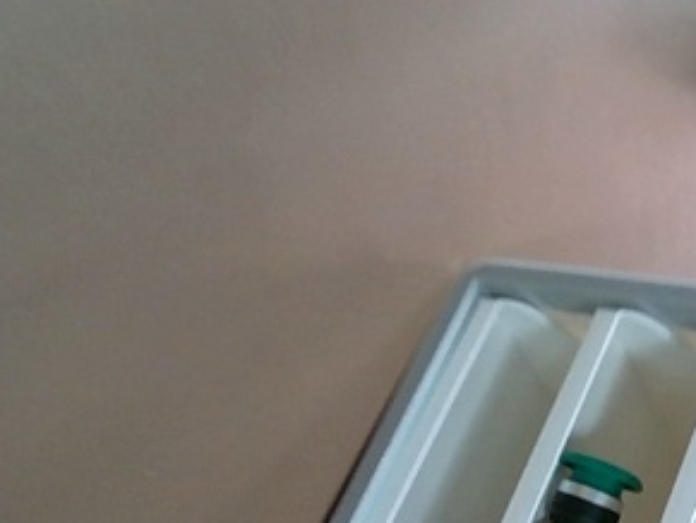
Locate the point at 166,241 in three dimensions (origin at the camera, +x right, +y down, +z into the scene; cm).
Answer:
(-6.1, -0.6, 33.9)

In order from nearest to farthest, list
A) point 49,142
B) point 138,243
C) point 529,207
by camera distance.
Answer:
point 49,142 → point 138,243 → point 529,207

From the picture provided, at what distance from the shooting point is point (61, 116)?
30.6cm

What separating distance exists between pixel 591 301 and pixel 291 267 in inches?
5.56

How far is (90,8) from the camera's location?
310 mm

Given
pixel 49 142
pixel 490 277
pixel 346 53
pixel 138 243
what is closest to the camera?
pixel 49 142

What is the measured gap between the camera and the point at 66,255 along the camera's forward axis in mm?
312

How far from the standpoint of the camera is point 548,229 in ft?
1.752

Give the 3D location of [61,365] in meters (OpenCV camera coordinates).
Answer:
(-0.090, 0.034, 0.314)

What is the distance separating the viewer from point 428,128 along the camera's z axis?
0.439 metres

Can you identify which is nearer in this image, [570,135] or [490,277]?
[490,277]

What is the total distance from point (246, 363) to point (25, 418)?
3.55 inches

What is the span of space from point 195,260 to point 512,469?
0.712 feet

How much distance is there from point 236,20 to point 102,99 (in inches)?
2.46

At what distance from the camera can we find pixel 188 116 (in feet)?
1.118

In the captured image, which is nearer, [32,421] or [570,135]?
[32,421]

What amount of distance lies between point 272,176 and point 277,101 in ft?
0.091

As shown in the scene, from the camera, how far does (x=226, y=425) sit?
1.211 feet

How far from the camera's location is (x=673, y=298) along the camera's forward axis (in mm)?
396

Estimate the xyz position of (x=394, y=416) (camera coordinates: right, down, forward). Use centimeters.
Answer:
(2.2, 7.2, 43.2)

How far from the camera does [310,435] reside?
0.405 meters

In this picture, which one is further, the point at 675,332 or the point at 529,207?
the point at 529,207

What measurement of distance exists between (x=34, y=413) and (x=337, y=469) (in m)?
0.151
